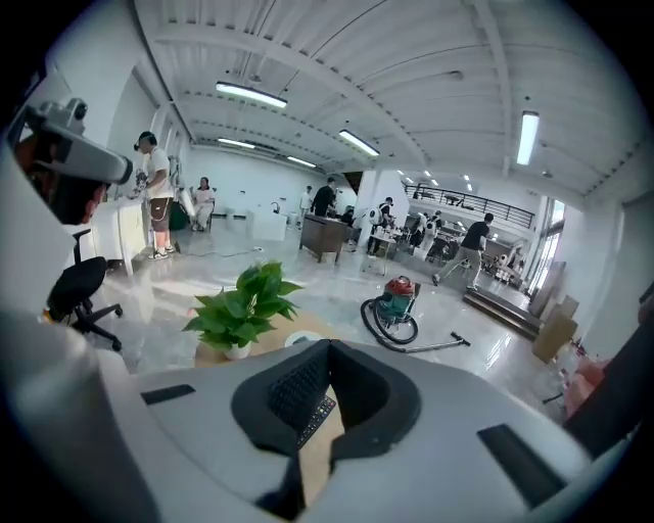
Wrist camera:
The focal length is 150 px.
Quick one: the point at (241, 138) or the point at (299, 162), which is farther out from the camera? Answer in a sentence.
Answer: As for the point at (299, 162) and the point at (241, 138), the farther away is the point at (299, 162).
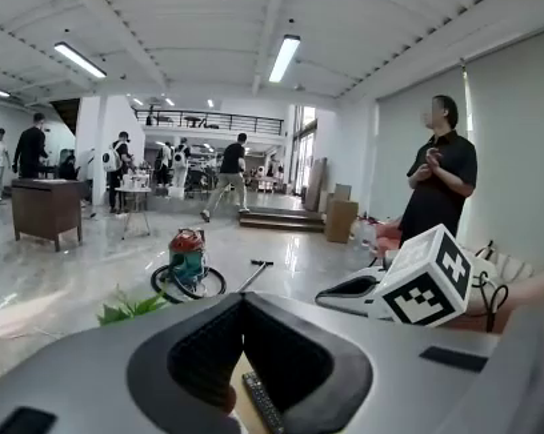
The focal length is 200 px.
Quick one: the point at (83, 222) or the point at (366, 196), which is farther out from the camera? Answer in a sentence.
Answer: As for the point at (366, 196) and the point at (83, 222), the farther away is the point at (366, 196).
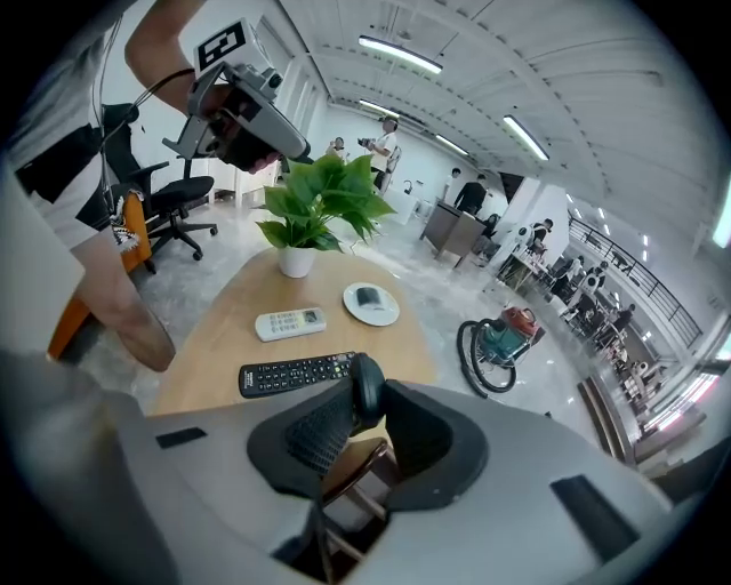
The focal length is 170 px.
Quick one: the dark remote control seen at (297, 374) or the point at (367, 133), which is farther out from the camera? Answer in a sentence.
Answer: As for the point at (367, 133) and the dark remote control seen at (297, 374), the farther away is the point at (367, 133).
